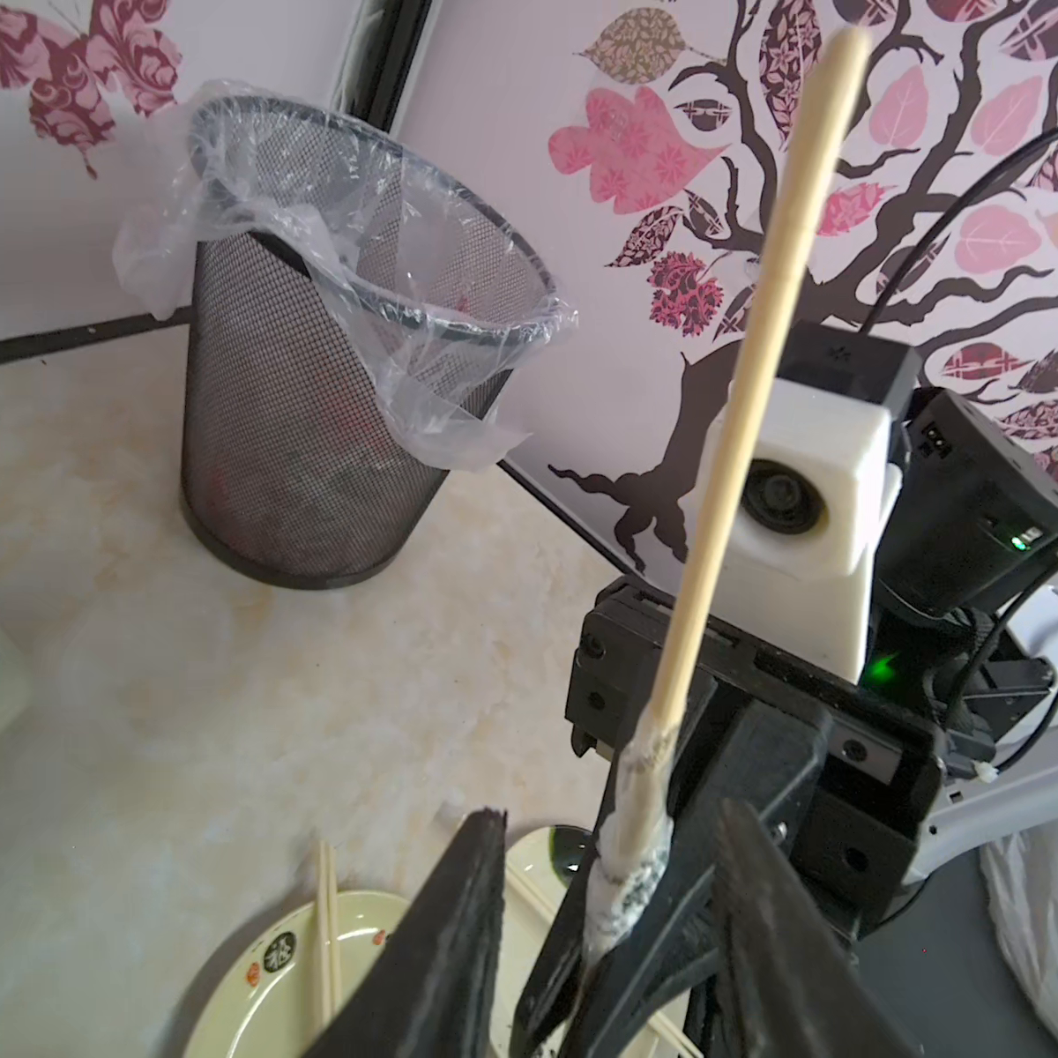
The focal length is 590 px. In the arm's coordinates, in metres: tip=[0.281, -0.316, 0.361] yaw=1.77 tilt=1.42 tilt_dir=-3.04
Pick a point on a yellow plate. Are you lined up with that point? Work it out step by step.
Yellow plate: pixel (253, 1023)
Going straight down, the gripper lands at: (604, 841)
Error right in the image ≈ -0.009 m
Error up in the image ≈ 0.047 m, after correcting for the viewing angle (in raw pixels, the point is below the landing spot)
Image right, in the arm's axes = (cos(yaw), sin(yaw)) = (cos(1.77), sin(1.77)) = (-0.198, 0.980)
Image up, in the arm's axes = (-sin(yaw), cos(yaw)) = (-0.980, -0.198)
Move = error right × image right + error up × image up = -0.009 × (-0.198, 0.980) + 0.047 × (-0.980, -0.198) = (-0.044, -0.018) m
Target = tip + move = (0.281, -0.316) + (-0.044, -0.018) = (0.237, -0.334) m
Distance to move = √((-0.044)² + (-0.018)²) = 0.048 m
Lined up (within 0.02 m)? 0.048 ≥ 0.02, so no
